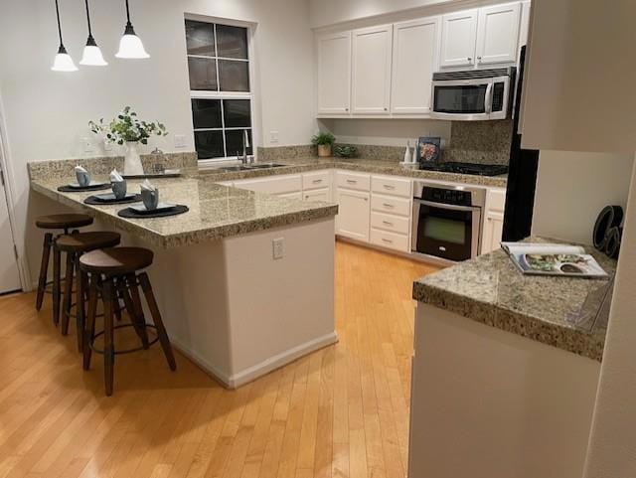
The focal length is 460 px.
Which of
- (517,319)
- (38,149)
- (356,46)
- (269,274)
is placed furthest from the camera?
(356,46)

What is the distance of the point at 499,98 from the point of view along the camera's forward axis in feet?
12.1

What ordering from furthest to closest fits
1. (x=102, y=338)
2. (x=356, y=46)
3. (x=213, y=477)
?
(x=356, y=46) > (x=102, y=338) > (x=213, y=477)

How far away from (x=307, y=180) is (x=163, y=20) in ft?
6.38

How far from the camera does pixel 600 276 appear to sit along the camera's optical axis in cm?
128

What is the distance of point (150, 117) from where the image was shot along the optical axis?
4.14 metres

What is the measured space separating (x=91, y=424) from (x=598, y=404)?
2.04 meters

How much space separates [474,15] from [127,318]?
360 cm

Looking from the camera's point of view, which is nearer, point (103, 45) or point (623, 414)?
point (623, 414)

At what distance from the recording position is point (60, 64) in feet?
10.3

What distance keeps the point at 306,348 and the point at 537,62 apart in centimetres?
205

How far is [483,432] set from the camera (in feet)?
3.85

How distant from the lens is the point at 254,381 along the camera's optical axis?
7.88ft

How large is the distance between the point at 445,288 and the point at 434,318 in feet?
0.30

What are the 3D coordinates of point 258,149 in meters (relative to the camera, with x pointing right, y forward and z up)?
(-0.66, 5.13, 0.99)

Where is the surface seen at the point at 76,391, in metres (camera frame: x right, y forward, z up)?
(-1.22, 2.33, -0.77)

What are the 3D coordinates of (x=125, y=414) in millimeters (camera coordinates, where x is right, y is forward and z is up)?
(-886, 2131, -811)

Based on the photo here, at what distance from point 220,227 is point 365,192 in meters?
2.78

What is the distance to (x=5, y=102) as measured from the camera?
11.2ft

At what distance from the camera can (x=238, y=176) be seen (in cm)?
424

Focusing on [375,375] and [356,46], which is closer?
[375,375]

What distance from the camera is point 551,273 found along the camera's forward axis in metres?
1.29

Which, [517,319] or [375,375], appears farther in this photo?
[375,375]
